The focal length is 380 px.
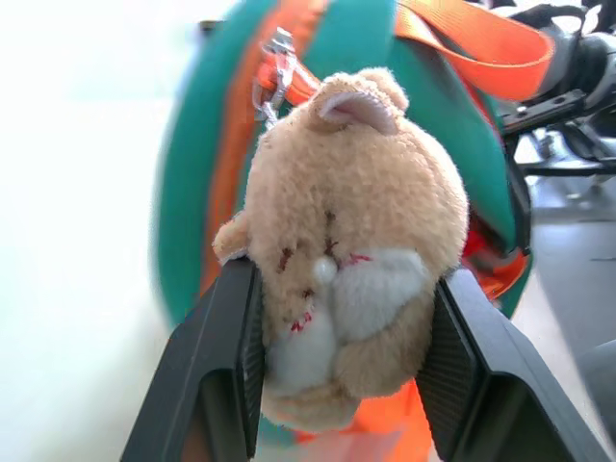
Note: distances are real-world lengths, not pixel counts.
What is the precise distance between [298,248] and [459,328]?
34mm

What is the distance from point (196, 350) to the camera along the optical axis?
0.064m

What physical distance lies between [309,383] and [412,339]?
2.5cm

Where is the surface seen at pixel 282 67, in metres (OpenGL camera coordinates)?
(-0.008, 0.053, -0.123)

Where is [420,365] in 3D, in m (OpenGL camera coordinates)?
(0.024, -0.029, -0.081)

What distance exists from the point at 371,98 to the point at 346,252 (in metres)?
0.032

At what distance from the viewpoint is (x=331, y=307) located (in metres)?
0.078

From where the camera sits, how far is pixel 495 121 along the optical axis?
6.56 inches

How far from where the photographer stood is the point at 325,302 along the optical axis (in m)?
0.078

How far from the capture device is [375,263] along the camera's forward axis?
76 mm

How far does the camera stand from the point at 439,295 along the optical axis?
0.074 metres

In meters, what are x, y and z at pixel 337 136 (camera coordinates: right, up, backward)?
(0.006, 0.021, -0.083)

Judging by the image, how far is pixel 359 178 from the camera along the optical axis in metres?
0.080

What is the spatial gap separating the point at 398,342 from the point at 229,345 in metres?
0.036

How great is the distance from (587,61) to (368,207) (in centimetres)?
31.6

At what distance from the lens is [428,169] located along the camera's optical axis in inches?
3.21

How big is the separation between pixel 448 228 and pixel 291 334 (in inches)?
1.56

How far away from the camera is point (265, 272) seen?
8.0 centimetres
